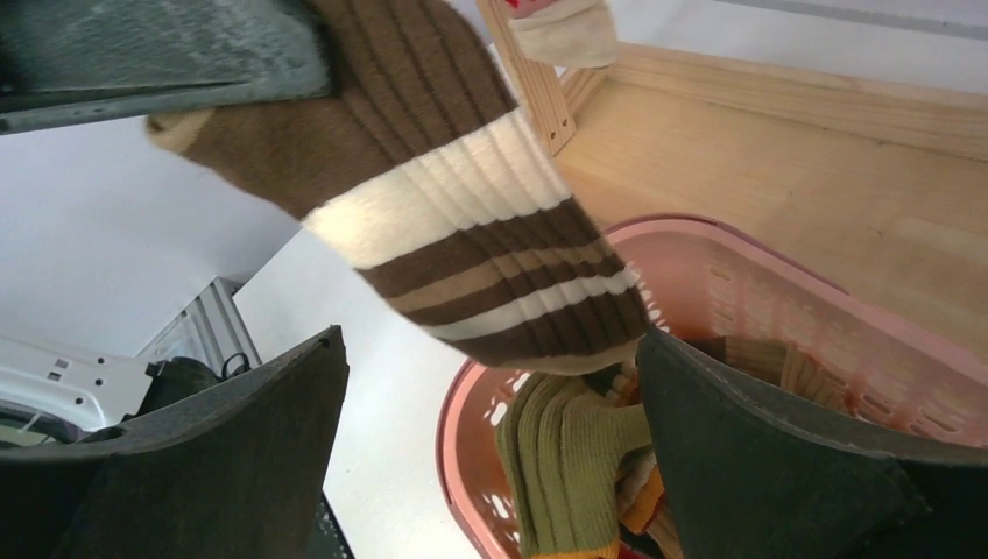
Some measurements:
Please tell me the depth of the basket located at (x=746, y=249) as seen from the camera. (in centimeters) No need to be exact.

About 25 cm

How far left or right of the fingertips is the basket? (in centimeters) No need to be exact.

13 cm right

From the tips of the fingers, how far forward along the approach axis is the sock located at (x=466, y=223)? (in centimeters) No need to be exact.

About 1 cm

